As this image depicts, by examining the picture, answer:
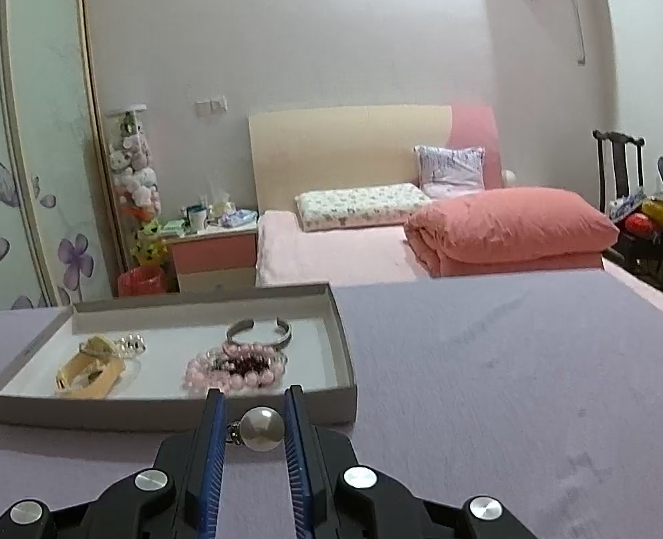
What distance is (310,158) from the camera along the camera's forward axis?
2.23 meters

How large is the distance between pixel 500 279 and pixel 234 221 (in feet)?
5.69

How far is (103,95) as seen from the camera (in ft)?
6.56

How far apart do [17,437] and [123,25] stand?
245.1 centimetres

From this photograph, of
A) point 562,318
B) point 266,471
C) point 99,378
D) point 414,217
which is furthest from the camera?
point 414,217

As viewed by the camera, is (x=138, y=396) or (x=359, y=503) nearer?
(x=359, y=503)

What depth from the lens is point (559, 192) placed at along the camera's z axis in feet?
4.43

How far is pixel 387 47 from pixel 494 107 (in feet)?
2.46

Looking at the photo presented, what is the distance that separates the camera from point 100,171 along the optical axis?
206.1 centimetres

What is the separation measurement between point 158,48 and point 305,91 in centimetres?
88.2

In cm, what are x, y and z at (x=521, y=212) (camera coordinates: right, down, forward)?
(62.8, -19.1, 124.6)

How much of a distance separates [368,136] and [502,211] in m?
1.16

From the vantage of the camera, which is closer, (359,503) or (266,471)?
(359,503)

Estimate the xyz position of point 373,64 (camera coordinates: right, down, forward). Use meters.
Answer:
(0.279, -1.167, 2.161)

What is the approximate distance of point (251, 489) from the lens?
23.0 cm

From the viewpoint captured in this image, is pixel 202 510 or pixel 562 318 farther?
pixel 562 318

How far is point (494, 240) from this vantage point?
1.20m

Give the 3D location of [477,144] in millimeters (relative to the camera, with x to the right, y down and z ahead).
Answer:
(891, -743, 2288)

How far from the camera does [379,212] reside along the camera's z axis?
191.5 centimetres

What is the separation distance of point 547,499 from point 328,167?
2167 millimetres

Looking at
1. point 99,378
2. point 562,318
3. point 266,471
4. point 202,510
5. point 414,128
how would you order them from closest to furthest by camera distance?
point 202,510 → point 266,471 → point 99,378 → point 562,318 → point 414,128

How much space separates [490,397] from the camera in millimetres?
309

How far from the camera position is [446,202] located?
1433mm
